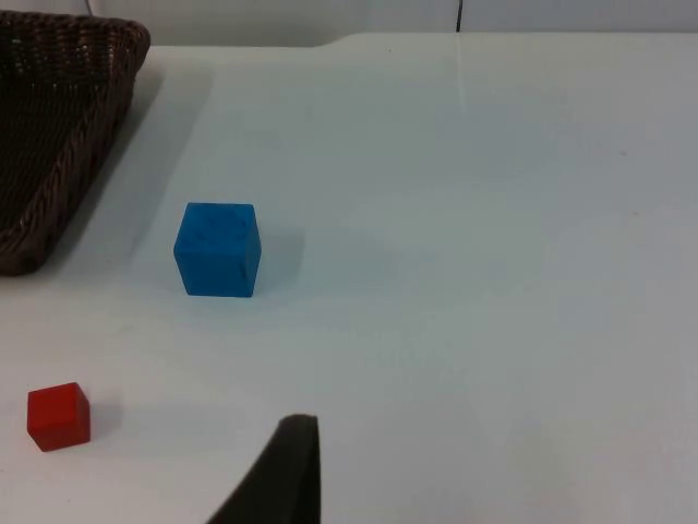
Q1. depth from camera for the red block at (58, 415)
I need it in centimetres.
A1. 40.5

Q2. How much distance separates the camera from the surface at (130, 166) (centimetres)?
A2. 59.6

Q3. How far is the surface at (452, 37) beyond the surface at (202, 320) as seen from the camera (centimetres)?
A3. 24.5

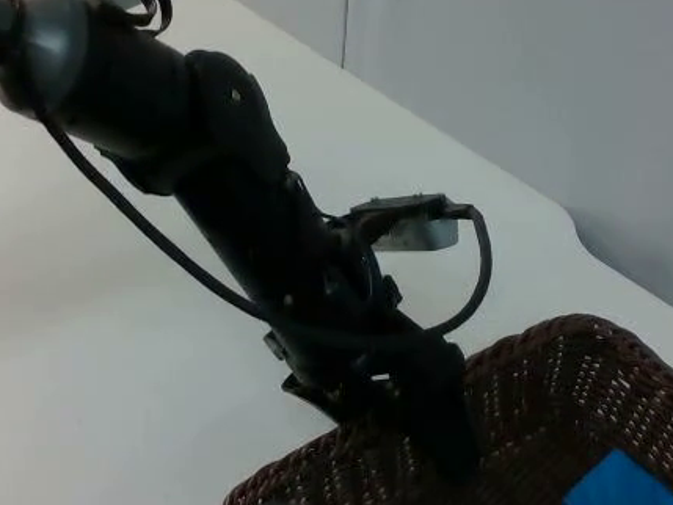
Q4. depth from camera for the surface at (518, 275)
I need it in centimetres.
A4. 74.5

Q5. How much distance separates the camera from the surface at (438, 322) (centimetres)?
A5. 70.3

